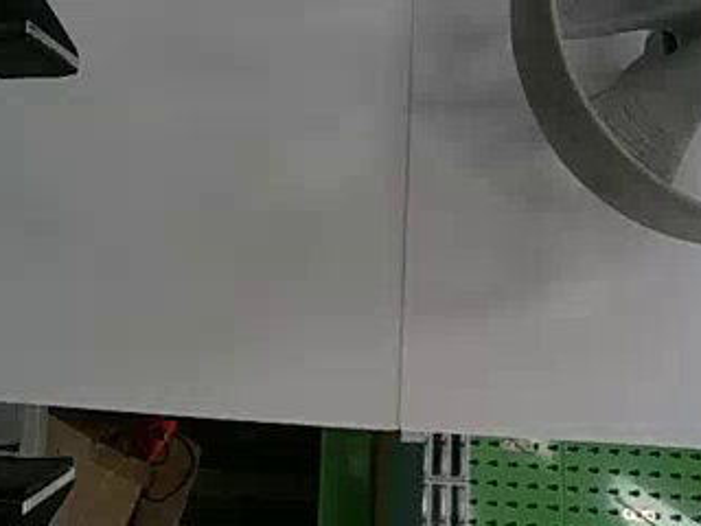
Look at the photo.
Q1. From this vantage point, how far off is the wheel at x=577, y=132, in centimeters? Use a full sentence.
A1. In this image, the depth of the wheel at x=577, y=132 is roughly 29 cm.

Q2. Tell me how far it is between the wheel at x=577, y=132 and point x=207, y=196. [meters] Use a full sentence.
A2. The straight-line distance between the wheel at x=577, y=132 and point x=207, y=196 is 0.28 m.

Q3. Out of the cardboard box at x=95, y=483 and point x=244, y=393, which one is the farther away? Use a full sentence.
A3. Between point x=244, y=393 and the cardboard box at x=95, y=483, the one that lies farther from the camera is the cardboard box at x=95, y=483.

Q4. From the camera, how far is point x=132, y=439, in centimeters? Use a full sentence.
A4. The range from the camera to point x=132, y=439 is 77 cm.

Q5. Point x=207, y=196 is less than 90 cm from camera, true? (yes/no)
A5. Yes

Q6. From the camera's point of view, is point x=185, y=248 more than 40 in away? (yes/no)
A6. No

